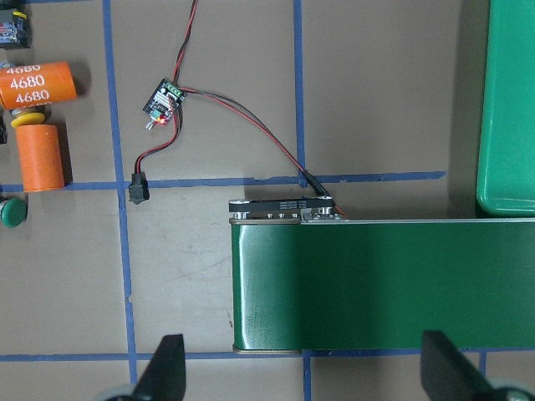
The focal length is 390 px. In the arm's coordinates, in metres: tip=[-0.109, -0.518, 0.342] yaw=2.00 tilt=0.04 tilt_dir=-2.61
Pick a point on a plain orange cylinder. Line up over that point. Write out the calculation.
Plain orange cylinder: pixel (39, 156)
Spot straight below the gripper: (283, 234)
Offset right in the picture ≈ -0.296 m
Offset up in the picture ≈ 0.095 m
Picture right, in the arm's axes = (cos(yaw), sin(yaw)) = (cos(2.00), sin(2.00)) = (-0.416, 0.909)
Picture up, in the arm's axes = (-sin(yaw), cos(yaw)) = (-0.909, -0.416)
Move = offset right * picture right + offset up * picture up = -0.296 * (-0.416, 0.909) + 0.095 * (-0.909, -0.416) = (0.037, -0.309) m
Target = tip + move = (-0.109, -0.518) + (0.037, -0.309) = (-0.072, -0.827) m
Length of the move = sqrt(0.037^2 + (-0.309)^2) = 0.311 m
Lined up to begin with (within 0.02 m)? 0.311 >= 0.02, so no
